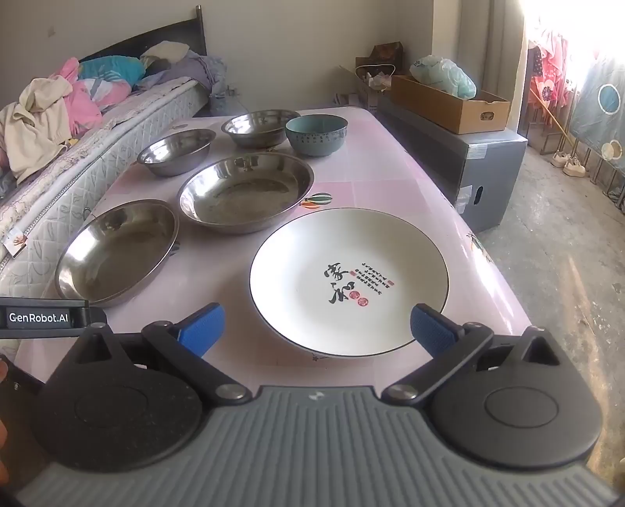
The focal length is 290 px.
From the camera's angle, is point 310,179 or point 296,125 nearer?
point 310,179

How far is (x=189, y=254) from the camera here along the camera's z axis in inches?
13.31

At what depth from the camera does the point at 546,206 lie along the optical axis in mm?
1203

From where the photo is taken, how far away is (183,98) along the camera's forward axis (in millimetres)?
1354

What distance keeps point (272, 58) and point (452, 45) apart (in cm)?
118.5

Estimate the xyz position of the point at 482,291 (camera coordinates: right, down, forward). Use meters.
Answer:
(0.178, 0.059, 0.273)

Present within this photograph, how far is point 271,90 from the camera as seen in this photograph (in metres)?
1.882

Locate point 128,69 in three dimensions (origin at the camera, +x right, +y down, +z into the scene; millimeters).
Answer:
(-1130, -1012, 1269)

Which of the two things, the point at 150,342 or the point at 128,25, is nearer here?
the point at 150,342

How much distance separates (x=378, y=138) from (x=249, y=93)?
165.5 cm

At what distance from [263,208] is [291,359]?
0.752 ft

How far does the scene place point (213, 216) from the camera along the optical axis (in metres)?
0.391

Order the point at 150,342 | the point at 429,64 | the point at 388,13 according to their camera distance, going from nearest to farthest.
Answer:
the point at 150,342, the point at 429,64, the point at 388,13

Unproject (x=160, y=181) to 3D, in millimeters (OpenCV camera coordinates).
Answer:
(-292, -103, 487)

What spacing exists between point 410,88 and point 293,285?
0.949 m

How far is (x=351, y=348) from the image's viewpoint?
0.717ft

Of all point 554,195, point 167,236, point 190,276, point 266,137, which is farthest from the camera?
point 554,195

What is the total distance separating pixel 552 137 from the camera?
1705 mm

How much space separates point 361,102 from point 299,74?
1.606 ft

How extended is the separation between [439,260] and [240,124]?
1.700ft

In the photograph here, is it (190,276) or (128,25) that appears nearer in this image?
(190,276)

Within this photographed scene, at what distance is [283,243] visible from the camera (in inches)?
12.01

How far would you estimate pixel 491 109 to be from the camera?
79.4 centimetres
